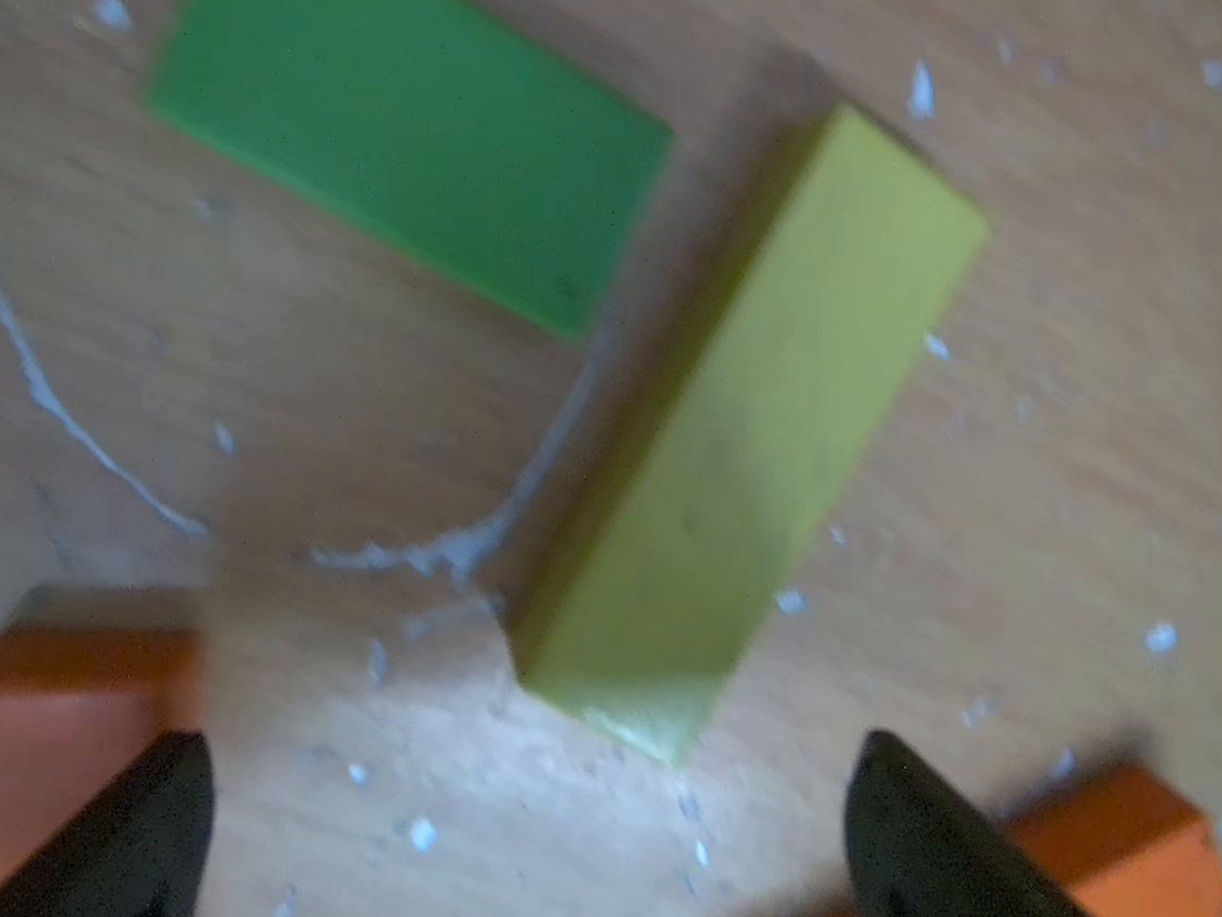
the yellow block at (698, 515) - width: 0.031 m
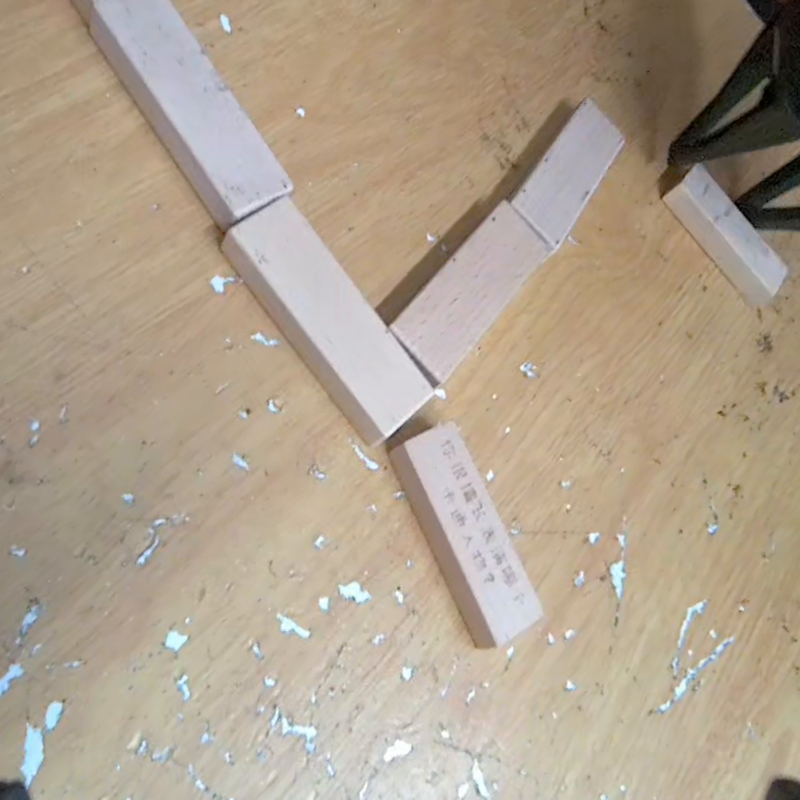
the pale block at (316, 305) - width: 0.032 m
